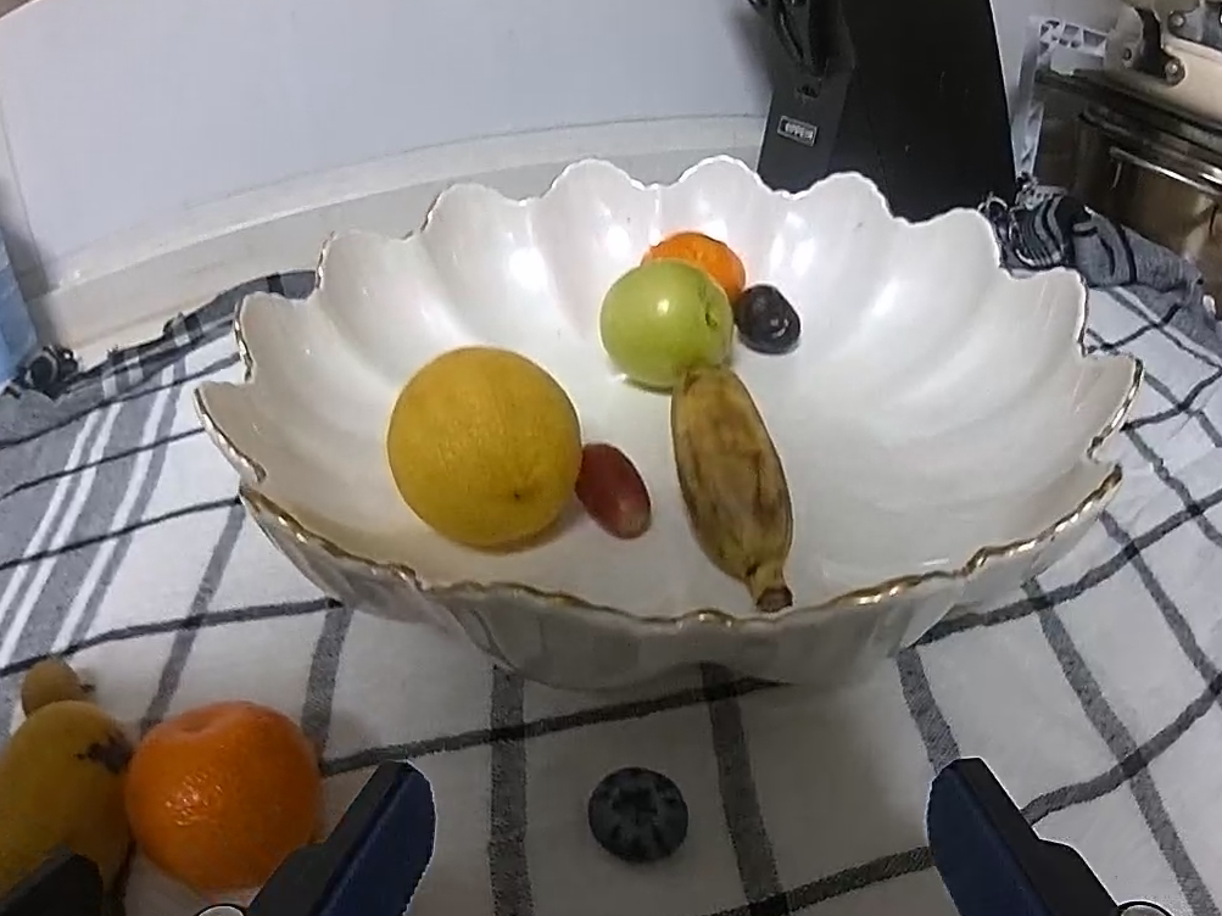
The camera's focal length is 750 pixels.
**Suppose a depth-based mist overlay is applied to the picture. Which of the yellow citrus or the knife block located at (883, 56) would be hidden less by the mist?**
the yellow citrus

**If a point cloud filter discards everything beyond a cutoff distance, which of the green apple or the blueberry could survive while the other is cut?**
the blueberry

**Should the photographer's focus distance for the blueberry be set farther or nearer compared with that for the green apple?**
nearer

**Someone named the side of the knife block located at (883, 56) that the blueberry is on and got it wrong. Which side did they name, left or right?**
right

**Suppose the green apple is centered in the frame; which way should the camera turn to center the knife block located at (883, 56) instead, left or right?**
right

